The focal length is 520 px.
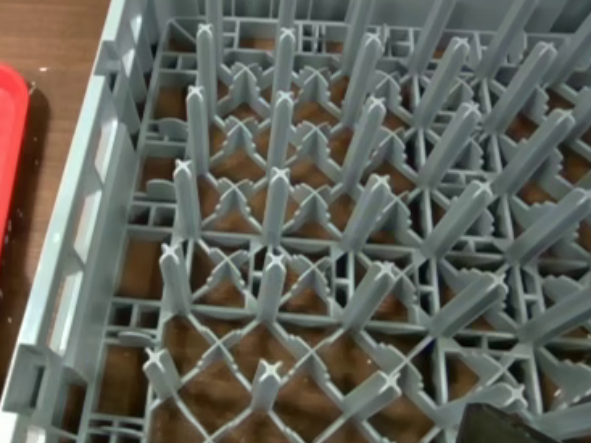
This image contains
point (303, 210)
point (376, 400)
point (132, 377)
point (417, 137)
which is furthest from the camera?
point (417, 137)

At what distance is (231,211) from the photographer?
35.3 centimetres

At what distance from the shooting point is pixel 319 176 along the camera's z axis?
1.261 ft

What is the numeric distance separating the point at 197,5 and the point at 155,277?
0.231 m

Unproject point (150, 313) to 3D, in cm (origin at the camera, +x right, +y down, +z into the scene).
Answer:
(-9.1, 5.8, 31.8)

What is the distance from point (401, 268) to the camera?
358 mm

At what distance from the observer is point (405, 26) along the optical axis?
452 millimetres

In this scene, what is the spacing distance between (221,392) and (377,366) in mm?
96

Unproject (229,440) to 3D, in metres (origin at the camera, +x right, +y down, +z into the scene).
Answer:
(-0.038, 0.126, 0.294)

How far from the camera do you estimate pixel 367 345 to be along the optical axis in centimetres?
32.5

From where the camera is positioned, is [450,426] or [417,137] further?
[417,137]

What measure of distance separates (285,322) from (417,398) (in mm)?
87

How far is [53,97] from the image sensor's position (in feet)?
1.322

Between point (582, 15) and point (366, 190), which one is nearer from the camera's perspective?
point (366, 190)

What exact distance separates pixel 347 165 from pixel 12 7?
34.5 cm

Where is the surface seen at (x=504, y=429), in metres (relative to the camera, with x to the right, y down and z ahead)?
(0.032, 0.033, 0.087)

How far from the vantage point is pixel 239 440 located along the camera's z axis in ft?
0.969

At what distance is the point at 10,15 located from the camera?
443 mm

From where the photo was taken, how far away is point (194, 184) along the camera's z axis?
11.30 inches

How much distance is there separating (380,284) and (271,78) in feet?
0.708

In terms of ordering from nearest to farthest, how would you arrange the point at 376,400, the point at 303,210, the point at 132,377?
the point at 376,400 → the point at 132,377 → the point at 303,210

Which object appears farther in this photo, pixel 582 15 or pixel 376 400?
pixel 582 15

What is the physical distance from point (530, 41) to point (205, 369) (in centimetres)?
37.1
